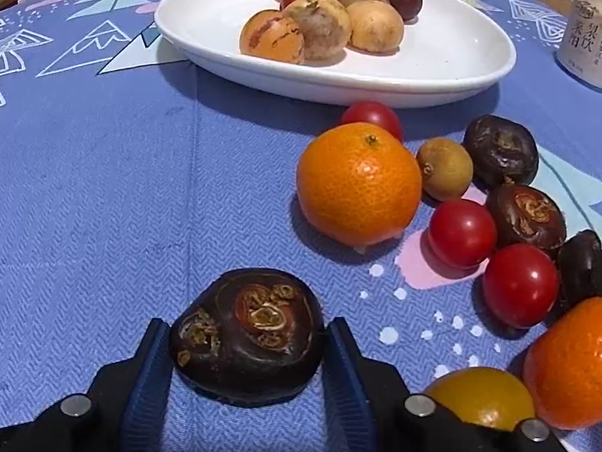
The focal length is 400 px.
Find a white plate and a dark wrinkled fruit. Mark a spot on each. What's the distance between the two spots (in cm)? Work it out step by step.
White plate: pixel (454, 52), depth ≈ 25.4 cm
Dark wrinkled fruit: pixel (247, 341), depth ≈ 10.8 cm
Offset across the image ≈ 22.9 cm
Depth offset = 25.4 - 10.8 = 14.6 cm
Distance = sqrt(offset across the image^2 + depth offset^2) = sqrt(22.9^2 + 14.6^2) = 27.2 cm
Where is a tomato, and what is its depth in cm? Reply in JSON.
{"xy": [519, 282], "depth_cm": 11.3}
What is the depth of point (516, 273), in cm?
11.4
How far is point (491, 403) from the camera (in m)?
0.09
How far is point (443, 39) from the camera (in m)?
0.27
